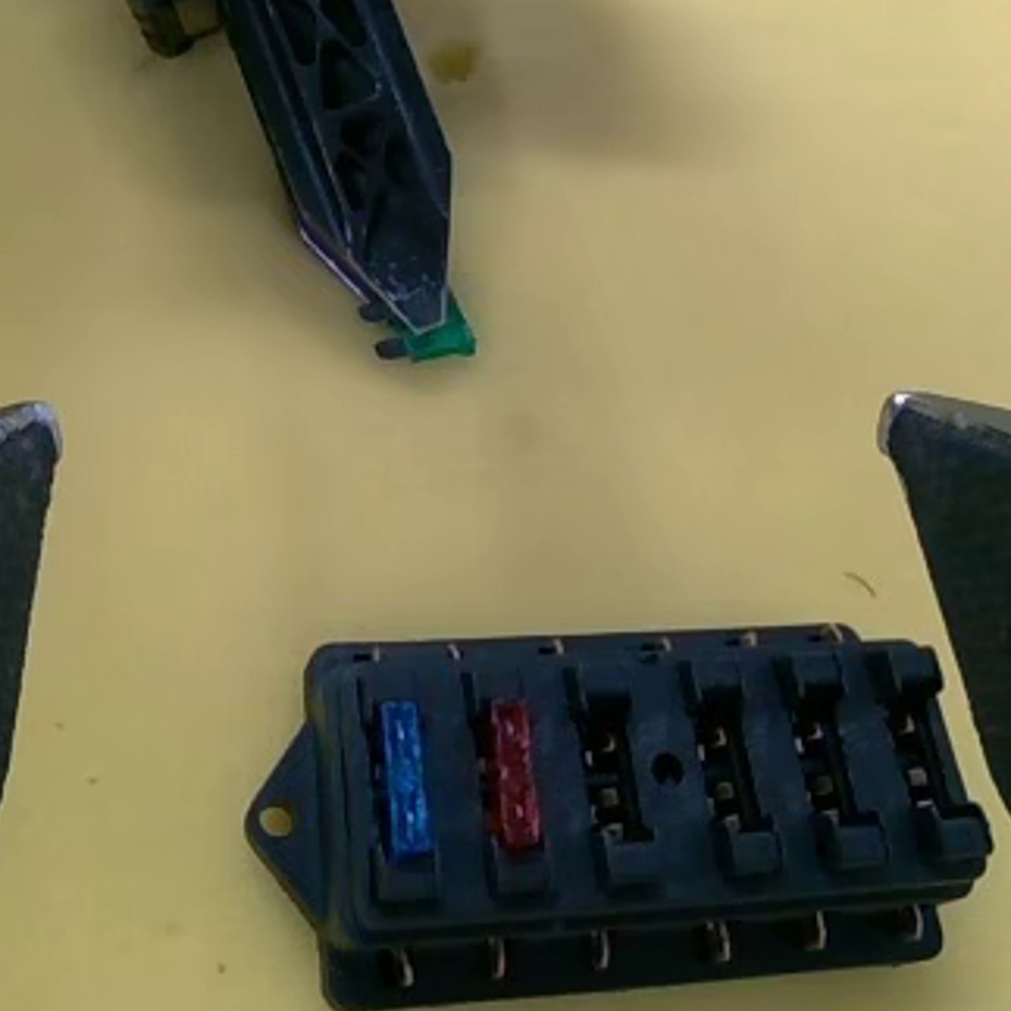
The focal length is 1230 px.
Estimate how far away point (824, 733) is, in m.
0.182
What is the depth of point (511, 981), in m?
0.171
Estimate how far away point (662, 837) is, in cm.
17.0
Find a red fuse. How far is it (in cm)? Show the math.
Location: (508, 765)
Edge pixels: (510, 701), (519, 855)
Span in pixels = √((519 − 510)² + (855 − 701)²) = 154 px
Actual span ≈ 2.0 cm
Depth = focal length × actual span ÷ span in pixels = 1230 × 2.0 ÷ 154 = 16.0 cm
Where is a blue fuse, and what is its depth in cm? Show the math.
Location: (405, 759)
Edge pixels: (397, 701), (413, 860)
Span in pixels = √((413 − 397)² + (860 − 701)²) = 160 px
Actual span ≈ 2.1 cm
Depth = focal length × actual span ÷ span in pixels = 1230 × 2.1 ÷ 160 = 16.1 cm
